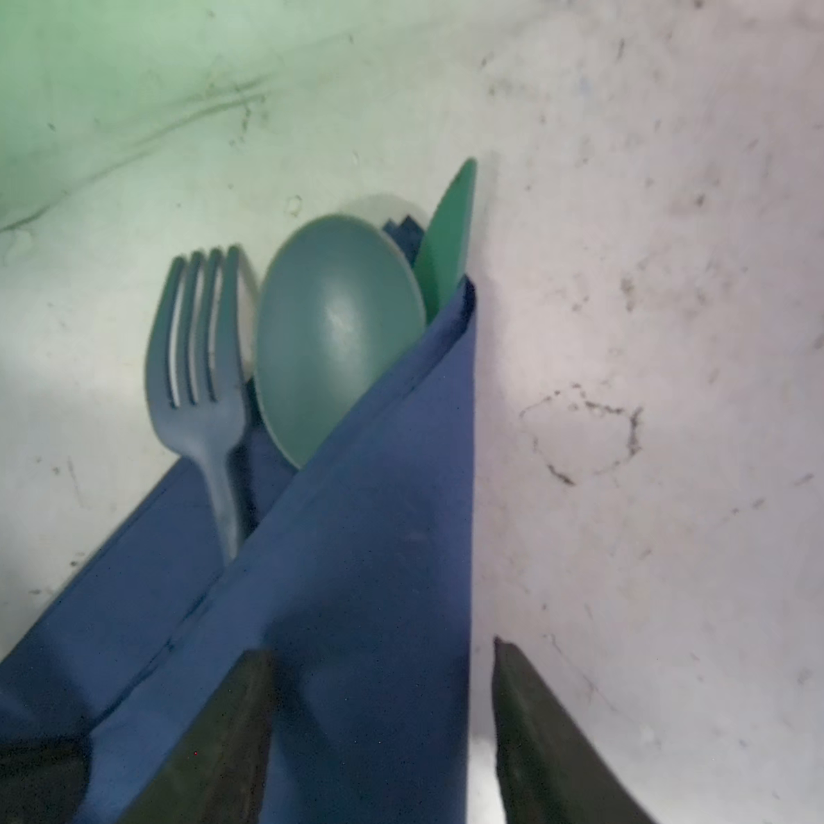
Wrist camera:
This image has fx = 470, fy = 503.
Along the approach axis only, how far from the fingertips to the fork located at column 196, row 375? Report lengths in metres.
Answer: 0.037 m
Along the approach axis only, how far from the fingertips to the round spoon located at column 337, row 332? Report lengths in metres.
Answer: 0.028 m
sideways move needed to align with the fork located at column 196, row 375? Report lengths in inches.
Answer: left: 1.5 in
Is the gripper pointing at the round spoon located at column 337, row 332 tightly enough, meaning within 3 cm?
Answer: nope
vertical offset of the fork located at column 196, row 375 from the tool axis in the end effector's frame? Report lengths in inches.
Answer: up: 1.8 in
